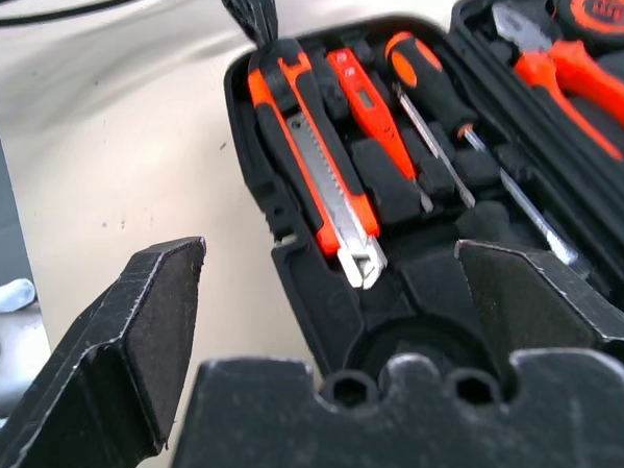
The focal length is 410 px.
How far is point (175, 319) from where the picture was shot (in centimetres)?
7.9

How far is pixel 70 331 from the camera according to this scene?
6.0 cm

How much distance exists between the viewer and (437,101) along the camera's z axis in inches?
8.84

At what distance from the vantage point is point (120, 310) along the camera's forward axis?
2.47 inches

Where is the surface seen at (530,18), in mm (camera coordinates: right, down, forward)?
(133, -131, 255)

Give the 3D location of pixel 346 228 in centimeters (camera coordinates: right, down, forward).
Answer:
(1.5, -0.2, 18.6)

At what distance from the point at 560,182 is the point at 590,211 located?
18mm

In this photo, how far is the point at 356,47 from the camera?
247 millimetres

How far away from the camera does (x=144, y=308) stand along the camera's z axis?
65 millimetres

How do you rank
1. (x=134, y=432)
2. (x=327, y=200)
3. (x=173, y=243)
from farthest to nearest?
(x=327, y=200)
(x=173, y=243)
(x=134, y=432)

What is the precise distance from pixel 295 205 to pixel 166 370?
12.8 cm

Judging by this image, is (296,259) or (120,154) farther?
(120,154)

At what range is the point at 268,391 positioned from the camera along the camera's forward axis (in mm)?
48

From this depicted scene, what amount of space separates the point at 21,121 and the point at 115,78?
64 millimetres

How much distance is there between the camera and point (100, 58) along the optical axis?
289 millimetres

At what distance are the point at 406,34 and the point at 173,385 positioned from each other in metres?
0.24

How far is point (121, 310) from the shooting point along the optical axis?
63 mm

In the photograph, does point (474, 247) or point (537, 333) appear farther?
point (474, 247)

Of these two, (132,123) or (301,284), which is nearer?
(301,284)

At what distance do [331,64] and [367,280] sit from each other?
136 millimetres

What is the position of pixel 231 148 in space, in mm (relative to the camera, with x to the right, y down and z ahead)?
(-46, -49, 239)

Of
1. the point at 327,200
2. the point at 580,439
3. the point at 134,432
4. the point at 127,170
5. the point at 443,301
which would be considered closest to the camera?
the point at 580,439

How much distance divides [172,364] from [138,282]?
0.058 feet
